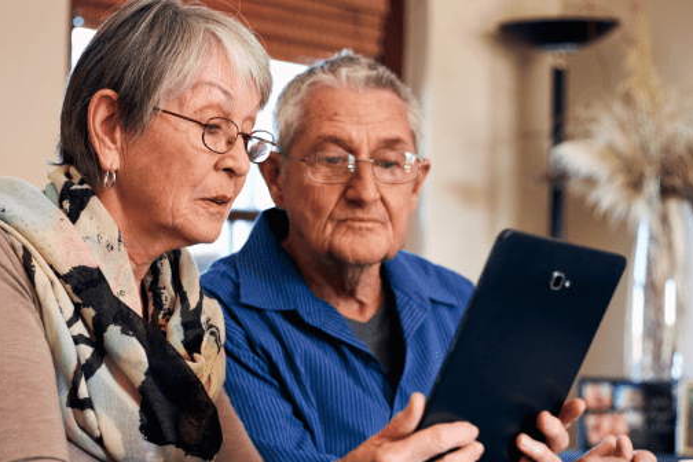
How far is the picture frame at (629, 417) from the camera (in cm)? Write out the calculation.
Edge pixels: (581, 417), (677, 417)
Real span ≈ 26.1 cm
Span in the image = 677 - 581 = 96 px
Focal length ≈ 900 px
Distance = focal length × real span / span in the image = 900 × 26.1 / 96 = 244.7 cm
